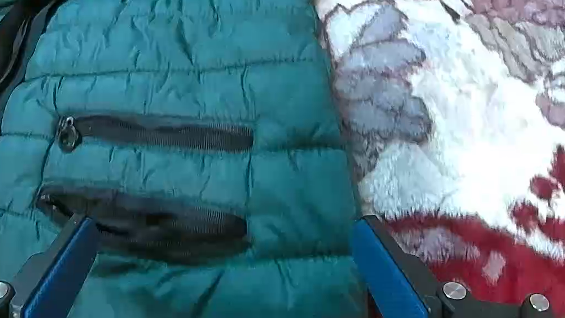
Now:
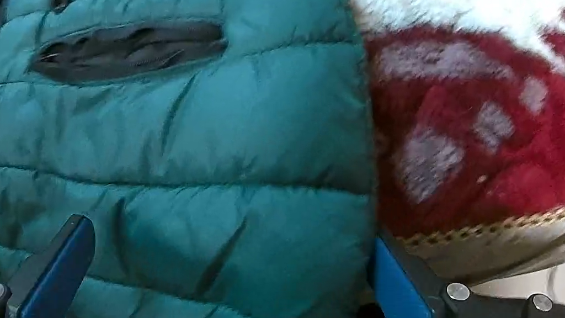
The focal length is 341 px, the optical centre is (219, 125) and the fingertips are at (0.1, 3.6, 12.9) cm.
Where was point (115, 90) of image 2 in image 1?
[140, 266]
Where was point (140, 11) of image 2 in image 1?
[163, 185]
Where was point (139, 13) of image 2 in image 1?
[162, 186]
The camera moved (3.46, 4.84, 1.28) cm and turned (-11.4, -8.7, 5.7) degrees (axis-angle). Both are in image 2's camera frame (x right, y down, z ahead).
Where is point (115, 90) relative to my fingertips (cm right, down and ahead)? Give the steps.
Match in image 1: (140, 266)
Lens distortion: too large to triangulate
Depth by eye ≈ 13.5 cm
Right of the camera ≈ -4.3 cm
Down from the camera ≈ -1.4 cm
From the fingertips = (right, down, depth) - fingertips = (-4.3, -1.4, 13.5) - (0.1, 3.6, 12.9) = (-4.4, -5.0, 0.6) cm
Between the fingers? no
